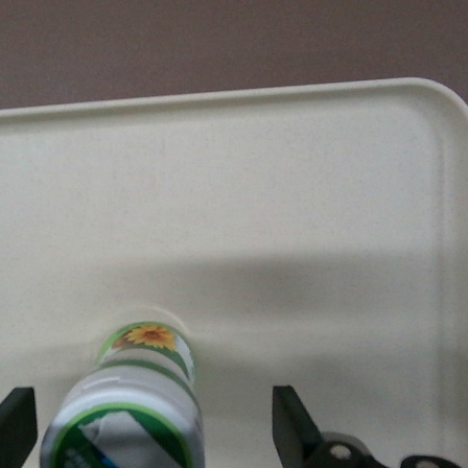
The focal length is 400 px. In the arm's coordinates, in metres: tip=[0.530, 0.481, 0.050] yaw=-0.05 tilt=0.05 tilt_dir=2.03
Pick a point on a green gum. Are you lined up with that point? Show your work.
Green gum: at (130, 439)
Going straight down, the gripper lands at: (156, 389)
Gap right in the picture ≈ -0.006 m
Gap up in the picture ≈ -0.004 m
Picture right, in the arm's axes = (cos(yaw), sin(yaw)) = (cos(-0.05), sin(-0.05)) = (0.999, -0.050)
Picture up, in the arm's axes = (-sin(yaw), cos(yaw)) = (0.050, 0.999)
Move = gap right × picture right + gap up × picture up = -0.006 × (0.999, -0.050) + (-0.004) × (0.050, 0.999) = (-0.006, -0.004) m
Target = tip + move = (0.530, 0.481) + (-0.006, -0.004) = (0.524, 0.477) m
Length of the move = √((-0.006)² + (-0.004)²) = 0.007 m
Lined up (within 0.02 m)? 0.007 < 0.02, so yes
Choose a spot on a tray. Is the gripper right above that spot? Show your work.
Tray: at (312, 209)
Going straight down, the gripper lands at: (156, 389)
Gap right in the picture ≈ 0.077 m
Gap up in the picture ≈ 0.068 m
Picture right, in the arm's axes = (cos(yaw), sin(yaw)) = (cos(-0.05), sin(-0.05)) = (0.999, -0.050)
Picture up, in the arm's axes = (-sin(yaw), cos(yaw)) = (0.050, 0.999)
Move = gap right × picture right + gap up × picture up = 0.077 × (0.999, -0.050) + 0.068 × (0.050, 0.999) = (0.080, 0.064) m
Target = tip + move = (0.530, 0.481) + (0.080, 0.064) = (0.610, 0.545) m
Length of the move = √(0.080² + 0.064²) = 0.102 m
Lined up (within 0.02 m)? 0.102 ≥ 0.02, so no
